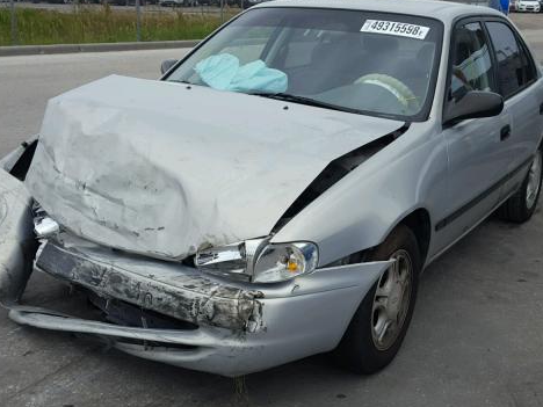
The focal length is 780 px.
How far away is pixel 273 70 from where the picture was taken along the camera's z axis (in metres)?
4.40

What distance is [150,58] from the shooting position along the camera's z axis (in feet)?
54.1

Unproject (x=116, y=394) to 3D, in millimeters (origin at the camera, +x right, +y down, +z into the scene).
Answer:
(-637, 787, 3201)

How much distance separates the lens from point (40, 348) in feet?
11.6

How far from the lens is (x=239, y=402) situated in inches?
127

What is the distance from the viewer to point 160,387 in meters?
3.28

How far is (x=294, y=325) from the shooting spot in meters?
2.96

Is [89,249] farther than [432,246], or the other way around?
[432,246]

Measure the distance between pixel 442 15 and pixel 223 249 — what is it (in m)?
2.31

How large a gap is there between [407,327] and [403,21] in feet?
5.85

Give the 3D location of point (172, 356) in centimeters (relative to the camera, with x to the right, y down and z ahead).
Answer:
(-39, 60, 304)

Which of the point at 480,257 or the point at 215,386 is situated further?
the point at 480,257

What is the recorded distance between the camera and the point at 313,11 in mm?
4707

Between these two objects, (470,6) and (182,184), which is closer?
(182,184)

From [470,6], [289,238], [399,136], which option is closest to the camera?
[289,238]

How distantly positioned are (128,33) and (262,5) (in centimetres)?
1568

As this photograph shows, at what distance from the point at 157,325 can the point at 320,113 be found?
1388 millimetres

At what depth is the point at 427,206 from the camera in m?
3.72

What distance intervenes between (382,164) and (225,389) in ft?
3.90

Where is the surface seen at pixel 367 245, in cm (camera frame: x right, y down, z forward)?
(39, 17, 319)

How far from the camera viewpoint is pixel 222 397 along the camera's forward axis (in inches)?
128

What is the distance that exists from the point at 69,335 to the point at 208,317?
37.5 inches

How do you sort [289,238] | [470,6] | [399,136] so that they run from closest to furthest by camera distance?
[289,238] → [399,136] → [470,6]
